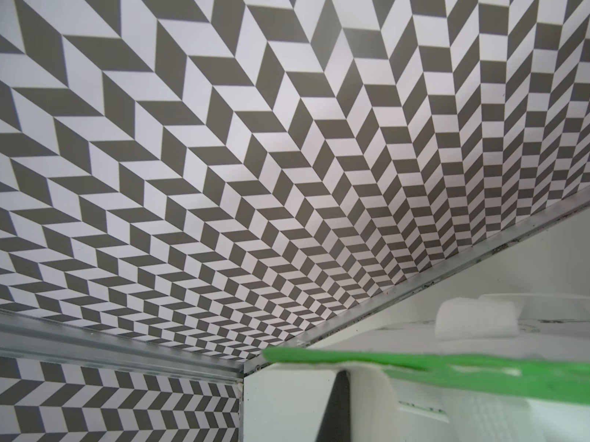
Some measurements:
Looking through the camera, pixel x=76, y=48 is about 0.19 meters away.
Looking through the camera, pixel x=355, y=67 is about 0.20 meters away.
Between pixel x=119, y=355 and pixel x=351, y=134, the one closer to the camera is pixel x=351, y=134.
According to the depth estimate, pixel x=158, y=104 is 0.21 meters from the camera.
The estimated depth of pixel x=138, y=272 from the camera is 0.34 meters.
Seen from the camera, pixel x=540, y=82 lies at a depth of 0.21 meters.
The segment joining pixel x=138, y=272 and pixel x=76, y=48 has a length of 0.22 meters.
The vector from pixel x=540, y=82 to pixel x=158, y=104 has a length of 0.34 meters.
